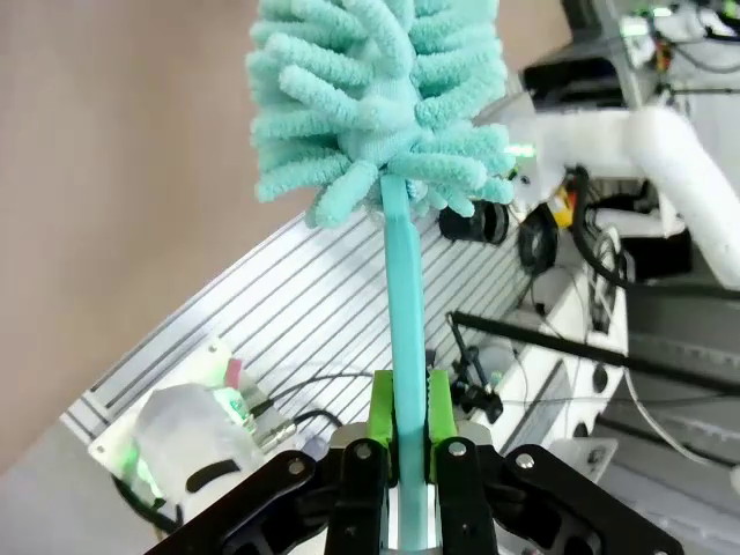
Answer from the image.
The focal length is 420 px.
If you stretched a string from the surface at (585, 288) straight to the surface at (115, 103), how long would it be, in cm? 102 cm
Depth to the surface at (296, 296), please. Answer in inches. 23 in
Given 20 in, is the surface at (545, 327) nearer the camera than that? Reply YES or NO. NO
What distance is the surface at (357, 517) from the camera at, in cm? 8 cm
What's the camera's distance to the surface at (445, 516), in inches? 3 in
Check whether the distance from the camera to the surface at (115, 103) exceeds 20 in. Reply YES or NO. NO
